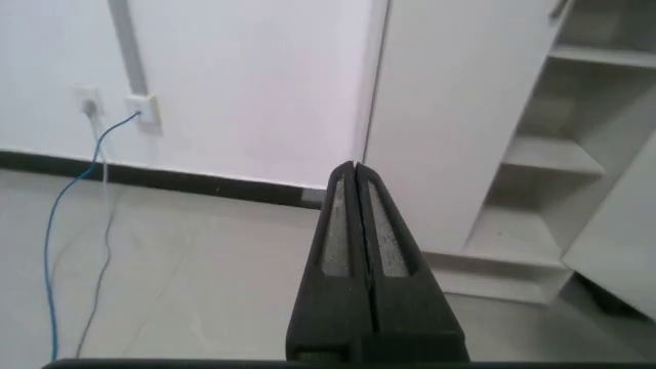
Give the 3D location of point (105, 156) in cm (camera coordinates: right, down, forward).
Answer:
(-55.4, -8.5, 84.0)

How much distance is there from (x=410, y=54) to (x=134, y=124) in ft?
2.157

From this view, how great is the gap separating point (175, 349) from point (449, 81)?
1.996 feet

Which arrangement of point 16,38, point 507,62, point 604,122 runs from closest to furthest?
point 507,62 → point 604,122 → point 16,38

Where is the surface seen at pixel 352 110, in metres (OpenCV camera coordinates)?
(0.055, -0.171, 0.723)

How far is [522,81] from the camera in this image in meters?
0.444

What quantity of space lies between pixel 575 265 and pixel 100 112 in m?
1.036

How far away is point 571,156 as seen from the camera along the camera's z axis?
1.952 feet

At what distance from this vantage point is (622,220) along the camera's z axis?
1.719ft

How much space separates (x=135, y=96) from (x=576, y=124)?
0.896 metres

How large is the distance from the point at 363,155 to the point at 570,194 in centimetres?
41.8

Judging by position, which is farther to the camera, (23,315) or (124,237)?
(124,237)

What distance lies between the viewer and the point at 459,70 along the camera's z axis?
17.39 inches

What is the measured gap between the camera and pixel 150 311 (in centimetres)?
62.6

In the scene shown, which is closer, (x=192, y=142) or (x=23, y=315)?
(x=23, y=315)

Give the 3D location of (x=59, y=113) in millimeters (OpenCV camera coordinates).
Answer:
(-625, -181, 785)

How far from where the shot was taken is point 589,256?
57.8 centimetres

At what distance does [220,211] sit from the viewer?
82.3 cm

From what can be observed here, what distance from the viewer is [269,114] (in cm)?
74.5

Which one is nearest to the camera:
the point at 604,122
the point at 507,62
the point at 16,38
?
the point at 507,62

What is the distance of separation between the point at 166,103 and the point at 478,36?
25.13 inches

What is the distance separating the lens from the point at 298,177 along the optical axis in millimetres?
828

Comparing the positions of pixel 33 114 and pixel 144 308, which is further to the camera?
pixel 33 114
